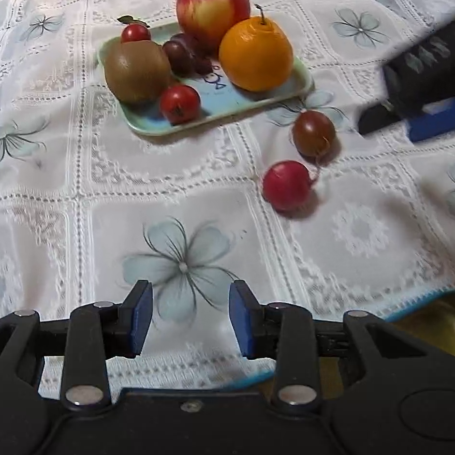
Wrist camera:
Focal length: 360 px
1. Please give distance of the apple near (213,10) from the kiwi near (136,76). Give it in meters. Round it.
around 0.10 m
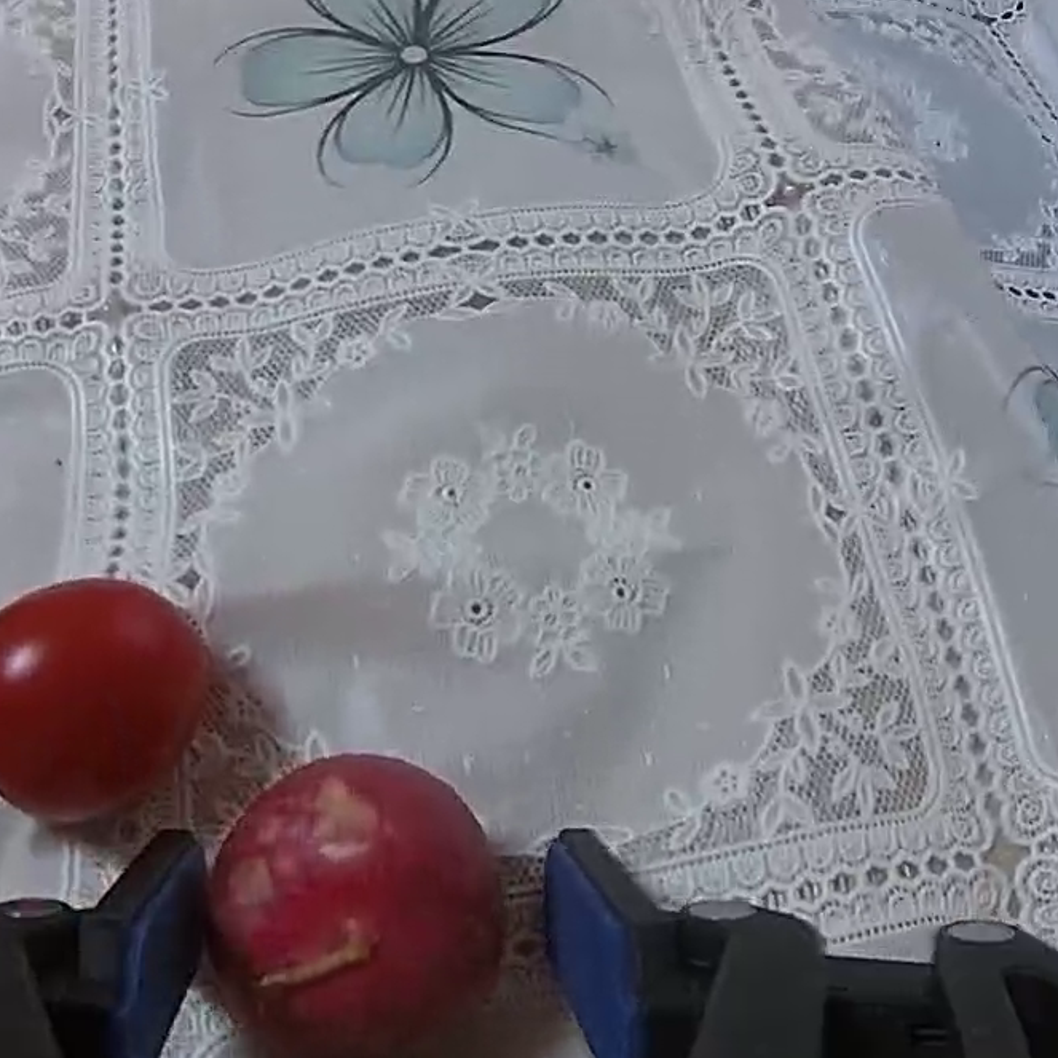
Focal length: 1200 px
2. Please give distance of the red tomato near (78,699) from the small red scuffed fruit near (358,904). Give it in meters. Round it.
around 0.05 m
